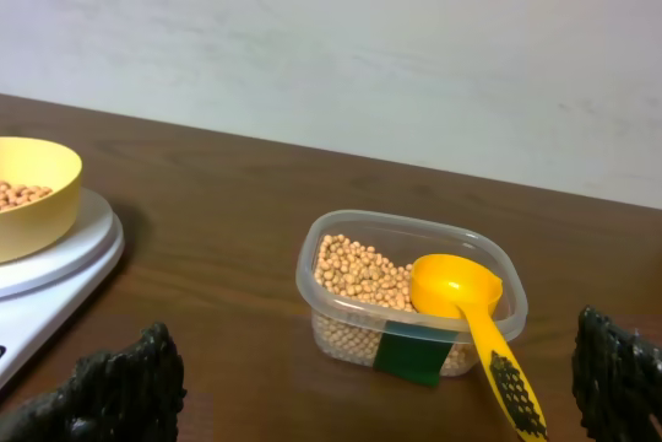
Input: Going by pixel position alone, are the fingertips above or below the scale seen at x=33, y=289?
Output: The fingertips appear below the scale seen at x=33, y=289 in the image.
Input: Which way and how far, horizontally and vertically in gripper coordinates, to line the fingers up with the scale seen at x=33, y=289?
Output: Aligning the claw with the scale seen at x=33, y=289 in gripper coordinates takes 22.6 cm to the left and 8.2 cm down.
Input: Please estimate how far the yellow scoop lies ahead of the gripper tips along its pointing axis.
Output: Estimated 17.5 cm.
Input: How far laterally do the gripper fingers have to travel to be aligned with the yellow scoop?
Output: 6.6 cm to the right to line up with the yellow scoop.
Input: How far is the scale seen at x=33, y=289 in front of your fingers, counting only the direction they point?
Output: About 14.9 cm along the axis.
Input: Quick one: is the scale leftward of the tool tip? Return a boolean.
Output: True
